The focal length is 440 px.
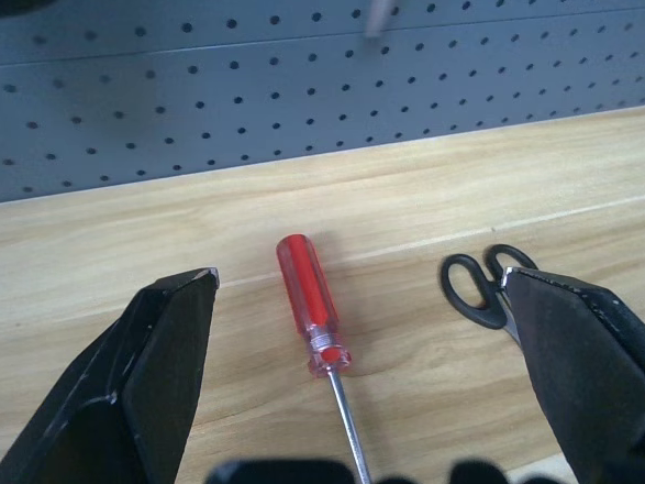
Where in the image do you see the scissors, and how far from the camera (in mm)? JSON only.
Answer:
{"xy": [476, 288], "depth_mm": 267}

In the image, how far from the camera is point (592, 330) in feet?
0.236

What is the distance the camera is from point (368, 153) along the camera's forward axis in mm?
339

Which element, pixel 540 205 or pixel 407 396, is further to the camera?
pixel 540 205

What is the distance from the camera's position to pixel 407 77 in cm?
32.8

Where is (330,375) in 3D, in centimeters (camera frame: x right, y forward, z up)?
(0.4, 22.1, -6.8)

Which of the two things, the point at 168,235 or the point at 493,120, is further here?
the point at 493,120

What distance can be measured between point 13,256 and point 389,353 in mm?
239

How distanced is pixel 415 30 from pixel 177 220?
0.210 meters

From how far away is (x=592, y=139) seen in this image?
0.361m

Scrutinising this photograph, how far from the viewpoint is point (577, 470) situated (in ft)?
0.247

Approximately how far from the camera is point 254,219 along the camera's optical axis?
295 mm

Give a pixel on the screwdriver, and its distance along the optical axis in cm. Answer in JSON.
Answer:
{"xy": [307, 300], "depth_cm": 23.7}

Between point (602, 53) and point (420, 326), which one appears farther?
point (602, 53)

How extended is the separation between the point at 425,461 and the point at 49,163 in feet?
1.025

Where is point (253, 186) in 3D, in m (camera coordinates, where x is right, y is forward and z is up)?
(-0.050, 0.313, 0.040)

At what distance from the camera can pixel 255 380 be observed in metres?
0.224

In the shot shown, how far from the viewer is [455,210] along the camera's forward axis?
30.4 centimetres

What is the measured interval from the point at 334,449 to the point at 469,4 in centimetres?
29.5
